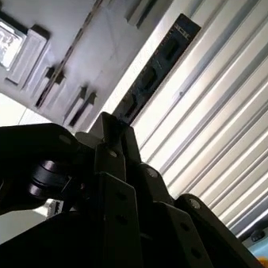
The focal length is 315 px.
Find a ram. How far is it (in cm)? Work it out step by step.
Location: (159, 64)
Edges: (121, 118), (191, 20)
Apparent size = √((191 − 121)² + (118 − 20)²) = 120 px
True size ≈ 5.4 cm
Depth = focal length × true size ÷ apparent size = 315 × 5.4 ÷ 120 = 14.2 cm
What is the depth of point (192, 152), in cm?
33.9
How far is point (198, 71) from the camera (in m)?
0.294
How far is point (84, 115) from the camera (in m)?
0.290
